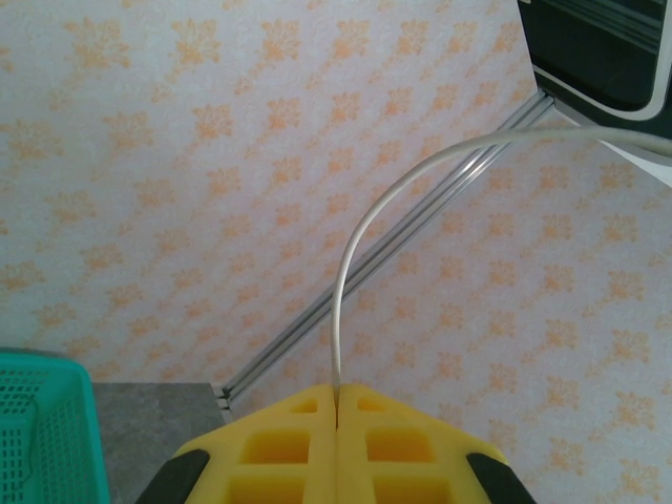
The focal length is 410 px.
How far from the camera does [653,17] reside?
9.049 feet

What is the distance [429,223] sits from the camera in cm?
86.3

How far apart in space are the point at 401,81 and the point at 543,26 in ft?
10.888

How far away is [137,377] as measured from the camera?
80.7 cm

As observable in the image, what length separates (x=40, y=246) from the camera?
0.505 m

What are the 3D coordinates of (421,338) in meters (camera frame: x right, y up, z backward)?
(0.179, -0.169, -0.816)

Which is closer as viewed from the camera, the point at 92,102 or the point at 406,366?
the point at 92,102

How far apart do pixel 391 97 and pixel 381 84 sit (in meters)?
0.032

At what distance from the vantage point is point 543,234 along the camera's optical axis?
0.740 meters

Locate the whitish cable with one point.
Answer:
[341, 284]

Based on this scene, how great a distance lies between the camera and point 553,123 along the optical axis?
0.772 m

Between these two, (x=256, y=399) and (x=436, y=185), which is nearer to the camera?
(x=436, y=185)

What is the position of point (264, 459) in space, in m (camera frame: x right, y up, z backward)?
(-0.012, -0.037, -0.074)

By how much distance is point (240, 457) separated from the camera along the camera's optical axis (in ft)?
0.213

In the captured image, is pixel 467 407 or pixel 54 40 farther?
pixel 467 407

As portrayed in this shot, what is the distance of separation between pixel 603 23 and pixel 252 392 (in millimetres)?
3484

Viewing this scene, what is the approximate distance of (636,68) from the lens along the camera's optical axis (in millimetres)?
2757

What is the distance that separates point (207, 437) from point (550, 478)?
76.1cm
